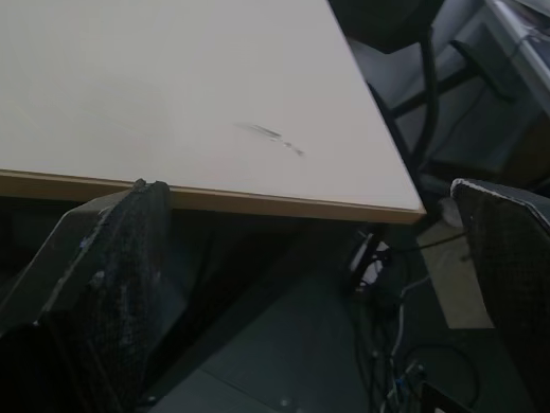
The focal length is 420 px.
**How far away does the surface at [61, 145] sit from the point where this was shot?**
I'd estimate 201 millimeters.

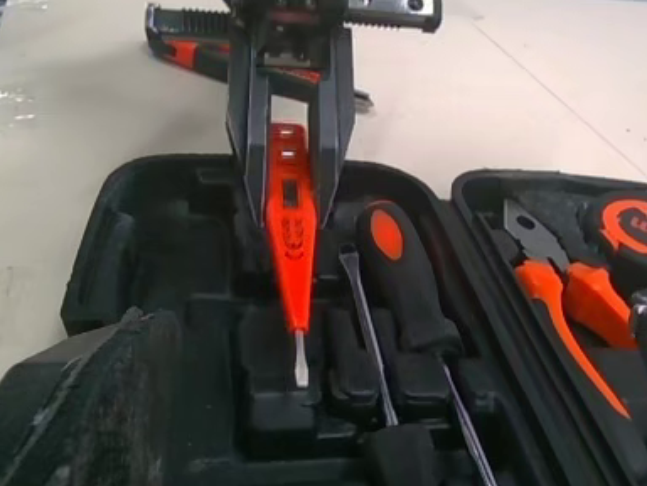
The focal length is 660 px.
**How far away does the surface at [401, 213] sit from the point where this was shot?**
I'd estimate 288 millimeters.

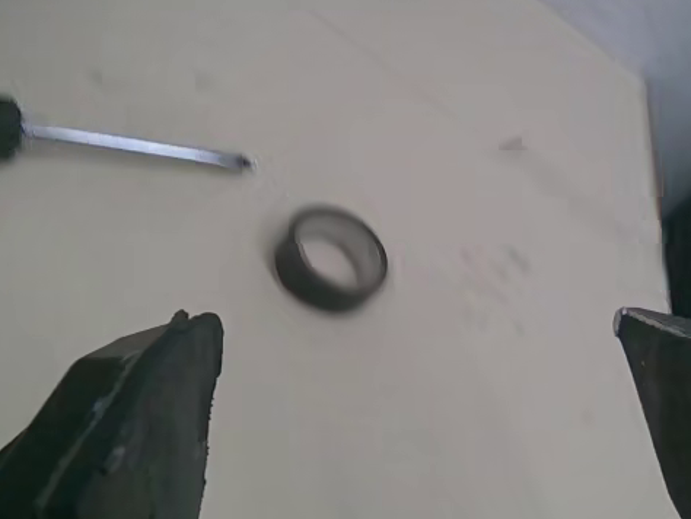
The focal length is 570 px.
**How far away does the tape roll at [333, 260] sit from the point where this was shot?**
I'd estimate 262 millimeters.

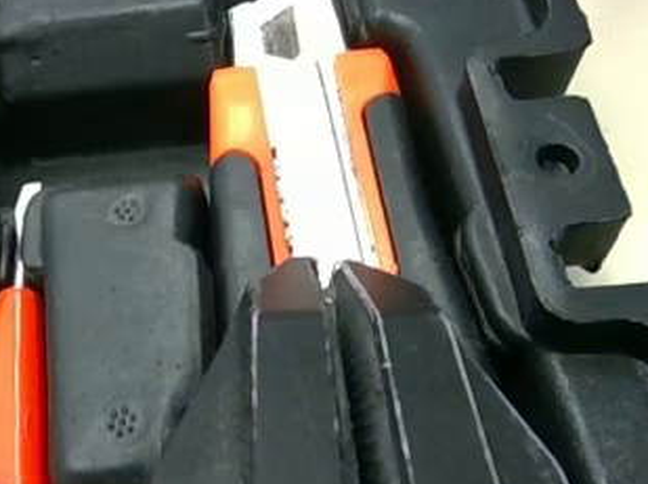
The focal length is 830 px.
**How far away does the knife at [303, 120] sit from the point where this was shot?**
I'd estimate 125 millimeters.

